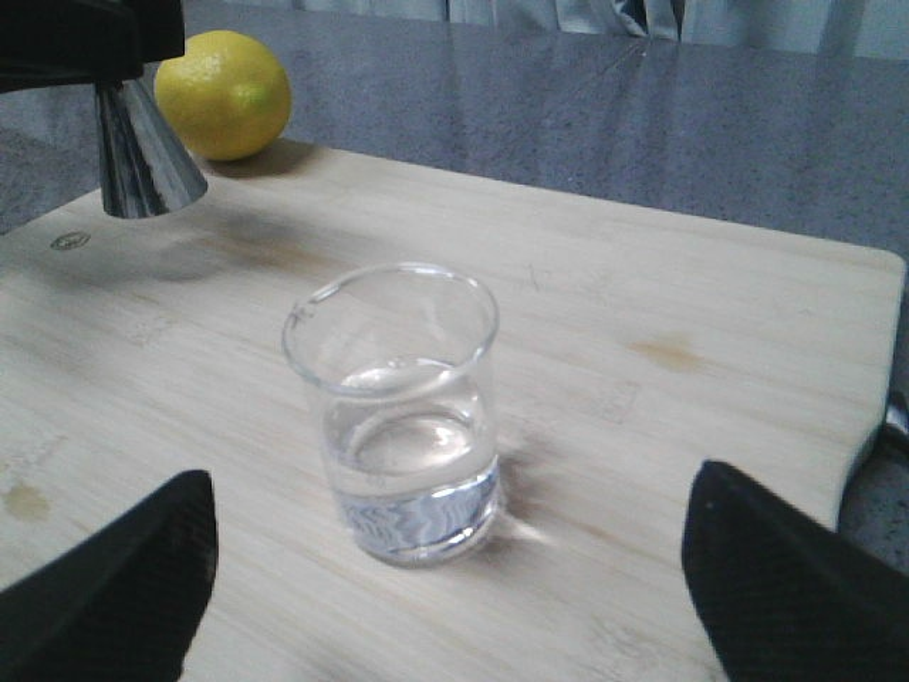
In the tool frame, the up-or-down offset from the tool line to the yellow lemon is 0.056 m up.
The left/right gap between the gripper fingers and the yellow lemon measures 0.114 m to the left.
